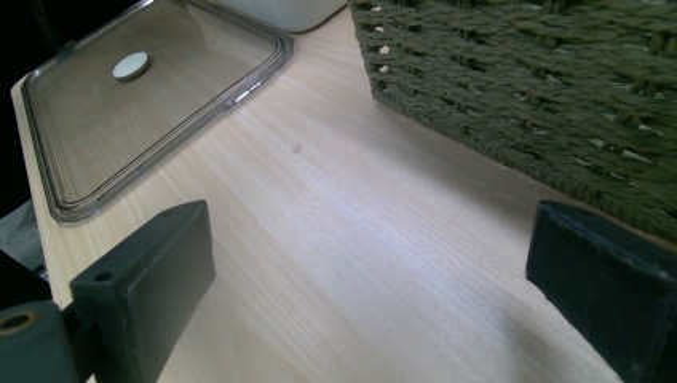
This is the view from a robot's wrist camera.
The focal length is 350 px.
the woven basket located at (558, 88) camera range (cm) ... 10.7
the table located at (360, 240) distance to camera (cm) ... 15.0
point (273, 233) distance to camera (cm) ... 16.6
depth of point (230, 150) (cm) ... 21.2
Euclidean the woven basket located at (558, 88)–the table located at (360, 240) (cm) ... 9.0
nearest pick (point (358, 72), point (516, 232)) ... point (516, 232)
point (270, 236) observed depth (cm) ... 16.5
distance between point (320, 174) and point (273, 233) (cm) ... 3.8
